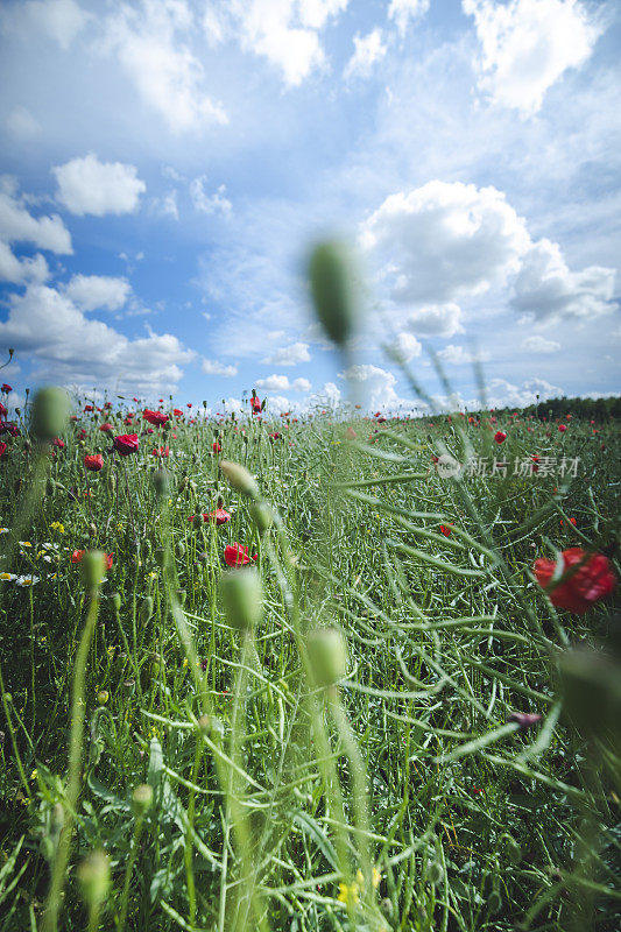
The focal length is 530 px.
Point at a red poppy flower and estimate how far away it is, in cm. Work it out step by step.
Pixel: (579, 580)
Edges: (537, 580), (615, 579)
Span in the image = sqrt((615 - 537)^2 + (580 - 579)^2) = 78 px
Physical span ≈ 6.5 cm
Depth = focal length * physical span / span in the image = 530 * 6.5 / 78 = 44.2 cm
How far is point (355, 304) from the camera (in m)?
0.386
